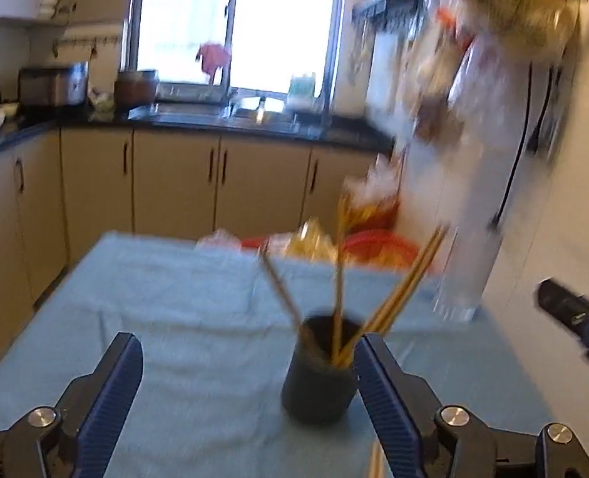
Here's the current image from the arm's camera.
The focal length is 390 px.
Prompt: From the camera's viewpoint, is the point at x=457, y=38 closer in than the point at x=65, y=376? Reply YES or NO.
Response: NO

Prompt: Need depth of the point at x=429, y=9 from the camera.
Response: ~836 millimetres

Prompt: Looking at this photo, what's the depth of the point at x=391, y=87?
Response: ~1512 millimetres

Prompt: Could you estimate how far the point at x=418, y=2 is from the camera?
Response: ~1169 millimetres

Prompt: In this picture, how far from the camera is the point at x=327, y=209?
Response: ~1624 millimetres

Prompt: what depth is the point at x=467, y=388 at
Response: ~446 millimetres

